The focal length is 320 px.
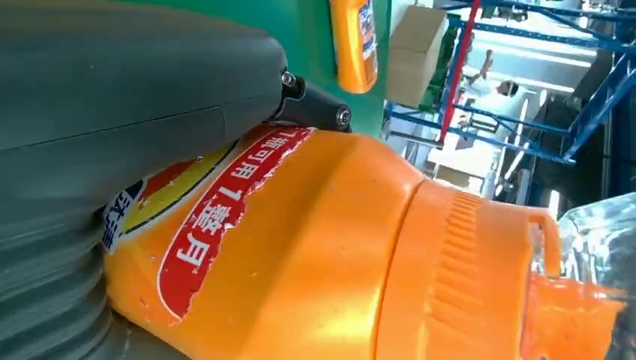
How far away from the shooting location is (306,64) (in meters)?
0.508
